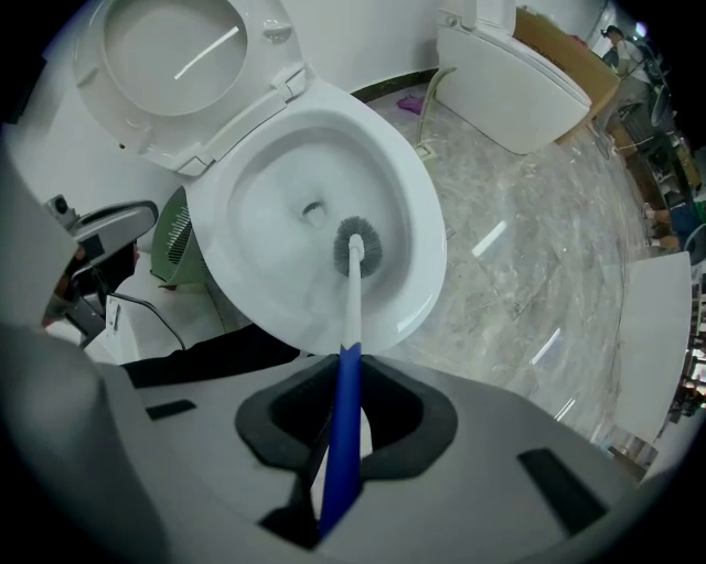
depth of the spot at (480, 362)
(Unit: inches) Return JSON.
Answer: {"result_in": 19.3}
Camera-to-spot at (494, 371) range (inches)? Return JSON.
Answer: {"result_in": 18.8}
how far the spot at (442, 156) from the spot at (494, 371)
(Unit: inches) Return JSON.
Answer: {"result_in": 35.4}
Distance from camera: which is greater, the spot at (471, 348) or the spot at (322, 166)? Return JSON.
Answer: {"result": "spot at (471, 348)"}
